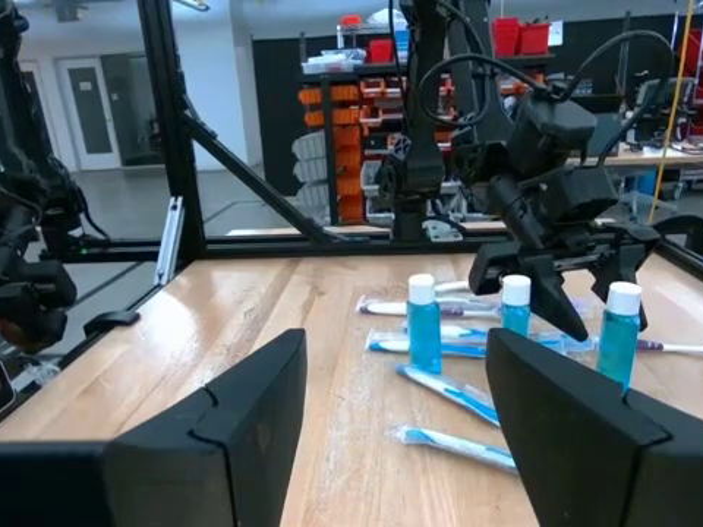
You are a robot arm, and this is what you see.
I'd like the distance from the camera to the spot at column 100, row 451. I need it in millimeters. 35 mm
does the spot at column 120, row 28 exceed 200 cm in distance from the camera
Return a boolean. True
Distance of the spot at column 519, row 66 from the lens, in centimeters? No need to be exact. 219 cm
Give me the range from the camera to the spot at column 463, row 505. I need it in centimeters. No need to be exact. 29 cm
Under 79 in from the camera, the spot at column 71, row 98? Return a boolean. False
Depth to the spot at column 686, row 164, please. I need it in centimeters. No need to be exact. 211 cm
